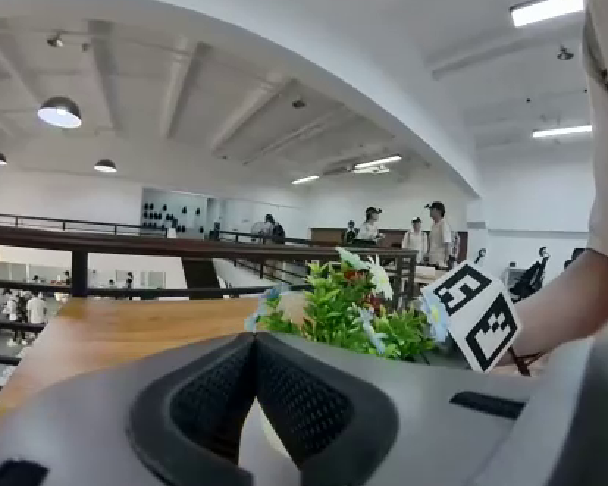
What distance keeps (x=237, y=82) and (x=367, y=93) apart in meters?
3.03

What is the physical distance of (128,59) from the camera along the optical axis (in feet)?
7.02

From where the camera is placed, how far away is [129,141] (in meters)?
4.45

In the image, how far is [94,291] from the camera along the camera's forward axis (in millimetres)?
609

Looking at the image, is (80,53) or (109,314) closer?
(109,314)

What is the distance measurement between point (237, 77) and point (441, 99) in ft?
10.81

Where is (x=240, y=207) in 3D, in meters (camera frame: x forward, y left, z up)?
(6.694, 1.993, 1.113)

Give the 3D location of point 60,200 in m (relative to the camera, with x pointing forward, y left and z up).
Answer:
(3.518, 6.176, 1.022)

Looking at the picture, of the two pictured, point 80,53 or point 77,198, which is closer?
point 80,53

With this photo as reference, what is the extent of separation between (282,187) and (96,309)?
23.208 feet

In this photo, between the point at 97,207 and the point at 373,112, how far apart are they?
21.386 feet

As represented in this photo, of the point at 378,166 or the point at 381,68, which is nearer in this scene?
the point at 381,68

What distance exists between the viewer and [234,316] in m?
0.68

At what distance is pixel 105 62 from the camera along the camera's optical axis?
198.2cm

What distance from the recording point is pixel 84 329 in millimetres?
367

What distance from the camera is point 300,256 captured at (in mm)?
1244

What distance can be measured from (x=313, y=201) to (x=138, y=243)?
6866 mm

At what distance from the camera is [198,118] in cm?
435.5

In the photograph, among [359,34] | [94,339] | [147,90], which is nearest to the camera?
[94,339]

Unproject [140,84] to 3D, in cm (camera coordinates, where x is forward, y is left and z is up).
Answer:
(281.3, 294.4, 302.2)

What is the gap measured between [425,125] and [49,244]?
3.14 metres

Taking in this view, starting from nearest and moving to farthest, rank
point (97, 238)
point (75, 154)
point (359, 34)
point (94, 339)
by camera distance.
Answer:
1. point (94, 339)
2. point (97, 238)
3. point (359, 34)
4. point (75, 154)

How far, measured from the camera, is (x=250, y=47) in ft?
3.15
